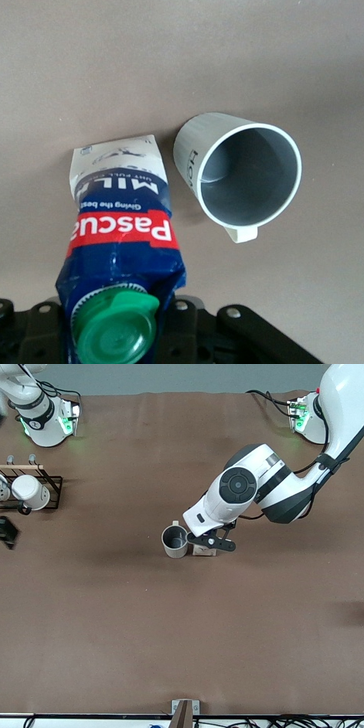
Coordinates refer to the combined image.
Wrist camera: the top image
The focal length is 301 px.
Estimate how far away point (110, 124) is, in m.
0.29
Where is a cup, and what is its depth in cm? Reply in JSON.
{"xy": [243, 175], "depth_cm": 29.4}
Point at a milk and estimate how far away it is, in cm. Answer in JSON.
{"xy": [121, 256], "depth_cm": 11.3}
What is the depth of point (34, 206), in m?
0.30
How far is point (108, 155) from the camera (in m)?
0.21
